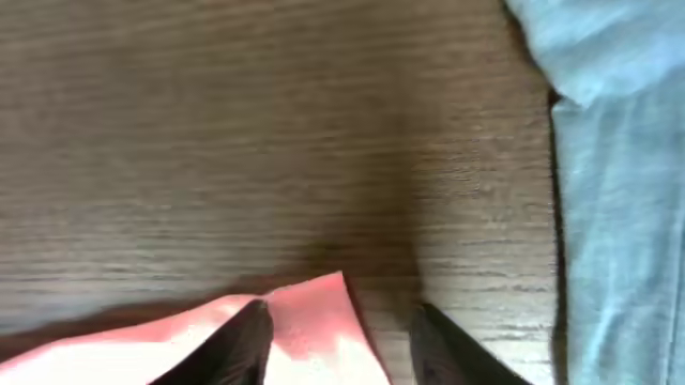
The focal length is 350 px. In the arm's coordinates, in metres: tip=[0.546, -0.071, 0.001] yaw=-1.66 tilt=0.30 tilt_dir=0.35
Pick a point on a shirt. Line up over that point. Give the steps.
Shirt: at (320, 305)
Going straight down, the gripper lands at: (341, 309)
Gap right in the picture ≈ -0.006 m
Gap up in the picture ≈ 0.000 m
Picture right, in the arm's axes = (cos(yaw), sin(yaw)) = (cos(-1.66), sin(-1.66)) = (-0.089, -0.996)
Picture up, in the arm's axes = (-sin(yaw), cos(yaw)) = (0.996, -0.089)
Move = gap right × picture right + gap up × picture up = -0.006 × (-0.089, -0.996) + 0.000 × (0.996, -0.089) = (0.001, 0.006) m
Target = tip + move = (0.546, -0.071) + (0.001, 0.006) = (0.547, -0.065) m
Distance to move = √(0.001² + 0.006²) = 0.006 m
Lined up already (within 0.02 m)? 0.006 < 0.02, so yes
